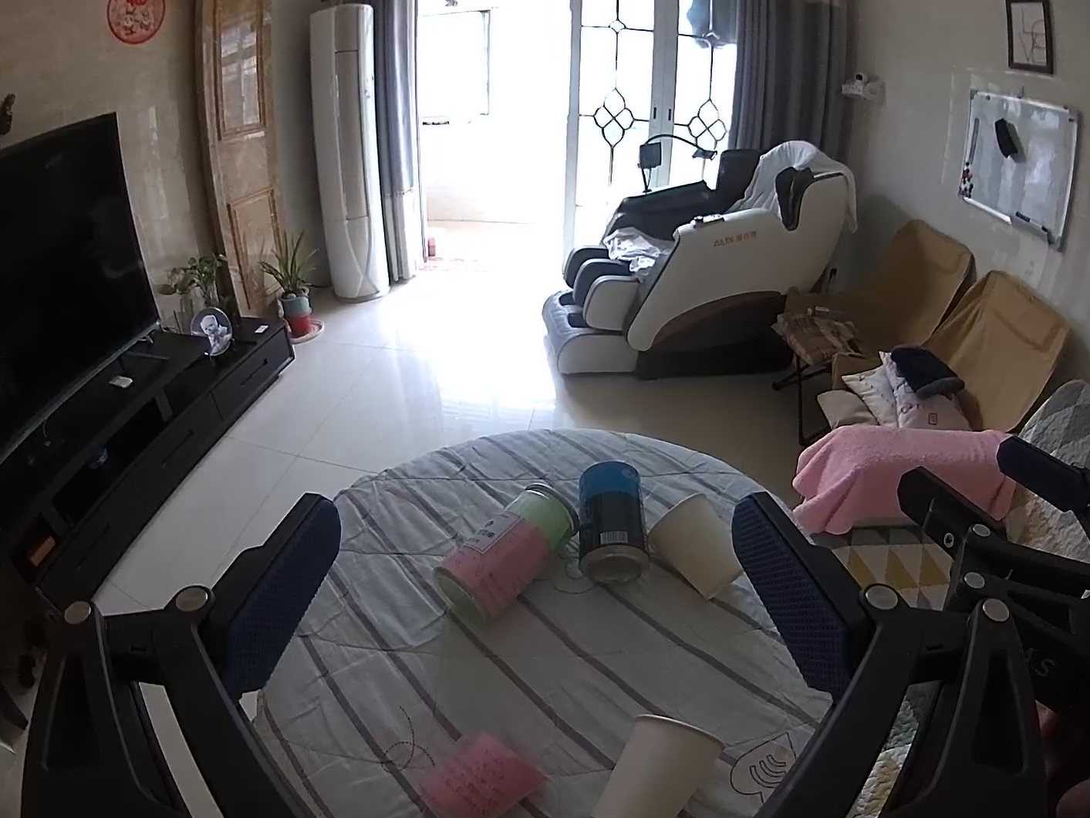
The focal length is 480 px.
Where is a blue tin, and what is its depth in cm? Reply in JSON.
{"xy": [609, 520], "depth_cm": 41.6}
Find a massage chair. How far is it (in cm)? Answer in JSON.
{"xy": [705, 269], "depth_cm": 169.9}
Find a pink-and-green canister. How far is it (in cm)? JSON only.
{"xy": [504, 559], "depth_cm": 37.8}
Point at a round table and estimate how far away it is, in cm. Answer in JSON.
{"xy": [543, 670], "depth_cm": 33.9}
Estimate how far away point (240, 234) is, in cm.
191.3
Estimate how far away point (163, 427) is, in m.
1.263
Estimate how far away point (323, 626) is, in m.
0.357
